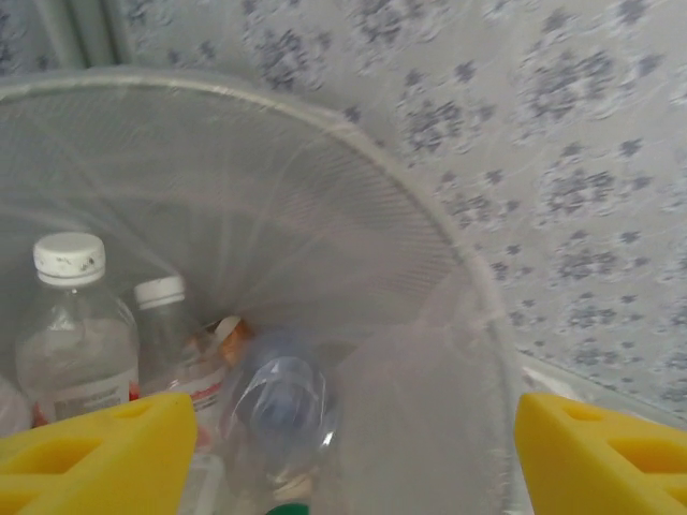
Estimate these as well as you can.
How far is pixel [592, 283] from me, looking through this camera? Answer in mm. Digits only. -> 377
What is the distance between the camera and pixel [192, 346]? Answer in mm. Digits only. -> 307
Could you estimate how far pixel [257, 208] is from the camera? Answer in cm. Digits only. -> 27.7
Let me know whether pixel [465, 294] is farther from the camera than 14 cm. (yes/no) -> yes
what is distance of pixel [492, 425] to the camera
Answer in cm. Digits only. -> 15.2
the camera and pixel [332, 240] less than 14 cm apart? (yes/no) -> no
